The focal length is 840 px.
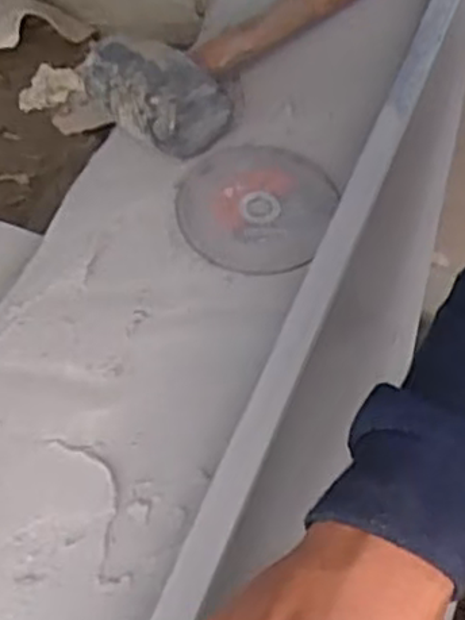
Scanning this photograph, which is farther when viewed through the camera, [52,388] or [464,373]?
[52,388]

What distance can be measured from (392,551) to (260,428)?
148mm

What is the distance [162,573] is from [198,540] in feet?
0.13

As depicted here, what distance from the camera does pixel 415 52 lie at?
0.57m

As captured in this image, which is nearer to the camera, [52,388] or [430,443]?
[430,443]

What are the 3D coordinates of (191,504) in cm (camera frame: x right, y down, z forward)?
(-2.1, 10.0, 44.0)

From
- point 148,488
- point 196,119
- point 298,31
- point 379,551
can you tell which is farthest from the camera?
point 298,31

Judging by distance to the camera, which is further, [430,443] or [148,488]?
[148,488]

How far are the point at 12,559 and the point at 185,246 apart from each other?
0.680 ft

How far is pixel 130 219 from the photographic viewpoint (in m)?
0.55

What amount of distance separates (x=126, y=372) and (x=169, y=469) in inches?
2.60

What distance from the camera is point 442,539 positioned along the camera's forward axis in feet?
0.93

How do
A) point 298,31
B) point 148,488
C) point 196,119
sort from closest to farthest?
point 148,488, point 196,119, point 298,31

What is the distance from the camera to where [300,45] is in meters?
0.62

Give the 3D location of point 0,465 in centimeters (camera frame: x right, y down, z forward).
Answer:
(-12.1, 8.2, 46.0)

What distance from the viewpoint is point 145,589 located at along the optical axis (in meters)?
0.42

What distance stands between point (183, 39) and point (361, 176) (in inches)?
14.21

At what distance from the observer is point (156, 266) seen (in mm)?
525

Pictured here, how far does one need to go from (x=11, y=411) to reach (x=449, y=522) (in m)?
0.27

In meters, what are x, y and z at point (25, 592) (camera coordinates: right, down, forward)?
(-0.100, 0.137, 0.423)

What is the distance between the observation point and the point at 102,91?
22.31 inches

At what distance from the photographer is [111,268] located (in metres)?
0.53

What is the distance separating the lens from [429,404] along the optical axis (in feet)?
0.99
